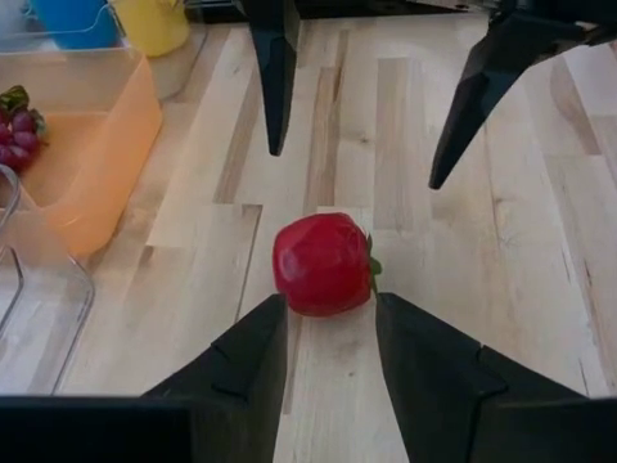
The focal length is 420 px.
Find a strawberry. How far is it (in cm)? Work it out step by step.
Position in the image: (323, 263)
Endpoints: (275, 283), (370, 246)
Span in pixels = sqrt((370 - 275)**2 + (283 - 246)**2) = 102 px
Physical span ~ 5.9 cm
Depth = focal length * physical span / span in pixels = 420 * 5.9 / 102 = 24.3 cm
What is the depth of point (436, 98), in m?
0.39
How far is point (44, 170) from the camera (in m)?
0.39
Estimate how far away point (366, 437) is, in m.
0.23
